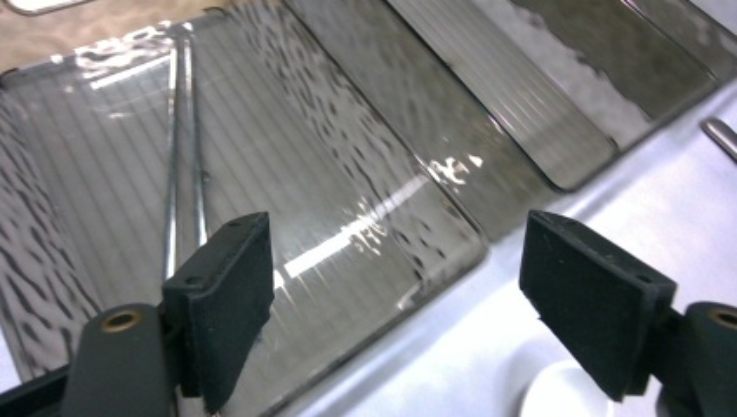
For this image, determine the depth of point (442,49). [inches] 11.9 inches
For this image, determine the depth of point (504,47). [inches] 12.4 inches
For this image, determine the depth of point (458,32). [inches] 12.4 inches
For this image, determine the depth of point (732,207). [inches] 11.2 inches
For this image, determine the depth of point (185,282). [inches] 2.6 inches
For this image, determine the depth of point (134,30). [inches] 10.2 inches
